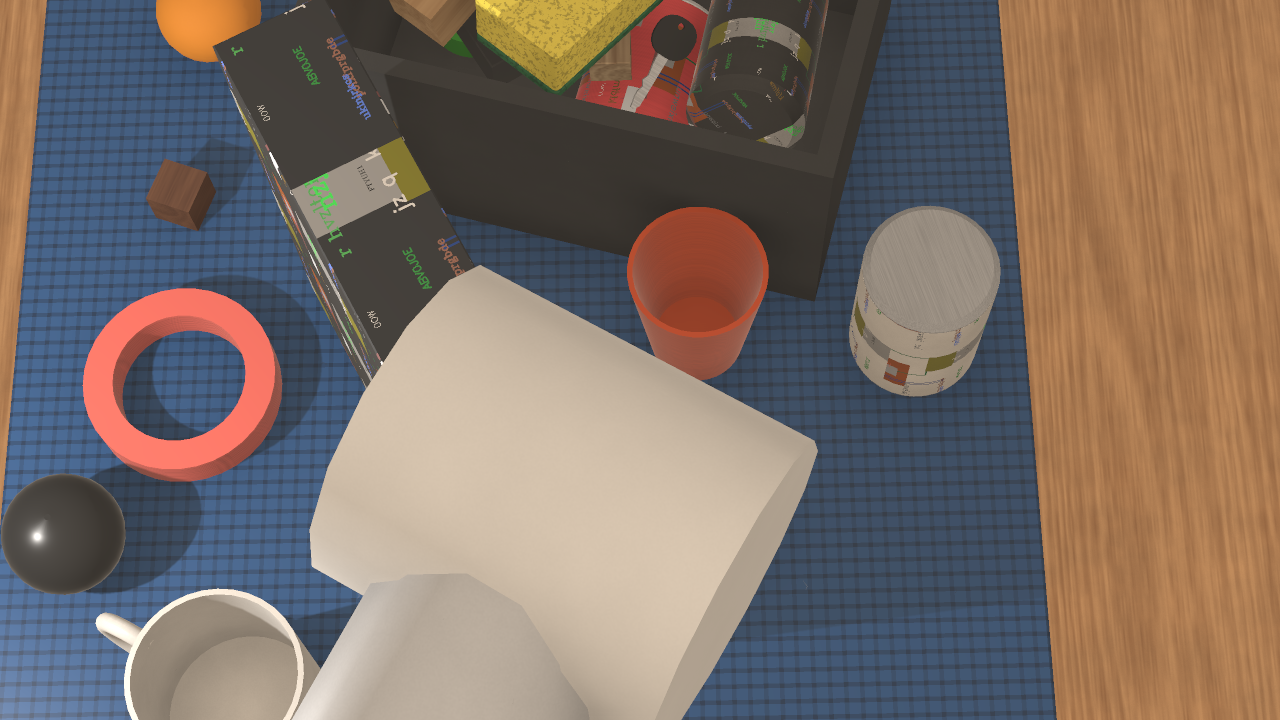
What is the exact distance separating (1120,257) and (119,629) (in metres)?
1.28

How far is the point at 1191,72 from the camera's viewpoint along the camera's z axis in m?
2.23

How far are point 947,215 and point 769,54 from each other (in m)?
0.13

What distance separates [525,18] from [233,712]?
1.350 feet

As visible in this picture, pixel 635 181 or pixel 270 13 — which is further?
pixel 270 13

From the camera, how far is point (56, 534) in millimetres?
1188

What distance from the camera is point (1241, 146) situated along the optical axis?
2.20m

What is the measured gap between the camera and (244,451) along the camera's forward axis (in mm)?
1260

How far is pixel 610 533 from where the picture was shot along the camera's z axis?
59.1cm

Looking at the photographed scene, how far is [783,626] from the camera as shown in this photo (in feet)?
4.03

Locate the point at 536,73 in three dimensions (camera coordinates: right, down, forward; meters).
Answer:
(-0.057, -0.157, 1.216)

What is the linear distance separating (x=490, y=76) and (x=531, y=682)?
0.71 meters

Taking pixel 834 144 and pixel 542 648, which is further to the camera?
pixel 834 144

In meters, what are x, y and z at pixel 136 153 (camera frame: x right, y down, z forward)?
(-0.305, -0.125, 1.338)

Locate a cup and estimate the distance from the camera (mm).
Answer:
[697,287], 1285 mm

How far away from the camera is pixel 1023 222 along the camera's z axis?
217.8 centimetres

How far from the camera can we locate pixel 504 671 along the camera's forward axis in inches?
23.61
